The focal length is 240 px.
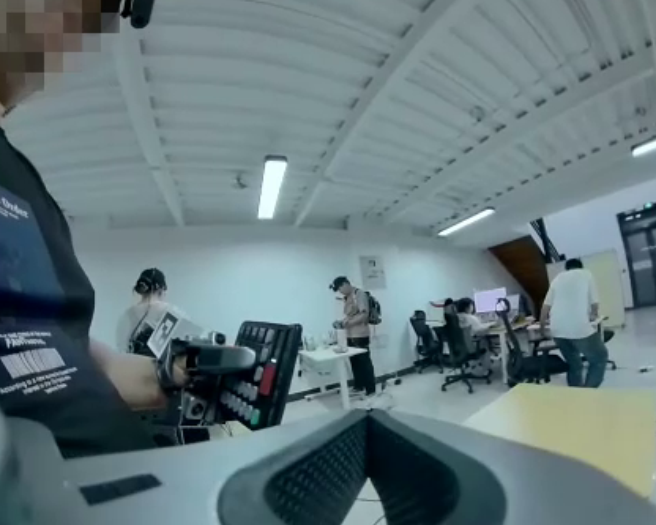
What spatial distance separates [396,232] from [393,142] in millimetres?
2303

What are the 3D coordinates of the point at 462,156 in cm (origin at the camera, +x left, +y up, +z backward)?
(-159.5, 135.4, -257.1)

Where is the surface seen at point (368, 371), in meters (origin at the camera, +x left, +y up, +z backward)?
(-0.558, -1.574, -3.176)

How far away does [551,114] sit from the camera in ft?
5.020

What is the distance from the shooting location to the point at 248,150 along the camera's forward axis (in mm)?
2426

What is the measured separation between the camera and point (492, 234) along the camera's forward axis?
440.0 cm

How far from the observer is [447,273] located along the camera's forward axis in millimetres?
4740

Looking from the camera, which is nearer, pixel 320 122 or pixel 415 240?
pixel 320 122

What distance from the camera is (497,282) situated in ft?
17.392

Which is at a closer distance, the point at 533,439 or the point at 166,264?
the point at 533,439

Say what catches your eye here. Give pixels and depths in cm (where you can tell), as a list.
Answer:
- calculator (256, 372): 24.0 cm
- table (587, 431)

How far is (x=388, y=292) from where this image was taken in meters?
4.097

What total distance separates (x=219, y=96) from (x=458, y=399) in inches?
151.56

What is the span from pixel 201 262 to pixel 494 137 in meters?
4.124

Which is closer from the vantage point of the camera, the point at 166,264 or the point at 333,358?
the point at 333,358

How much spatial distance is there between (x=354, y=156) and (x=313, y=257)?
5.898ft

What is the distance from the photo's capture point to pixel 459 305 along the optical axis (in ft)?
9.801

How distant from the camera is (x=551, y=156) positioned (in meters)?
2.338
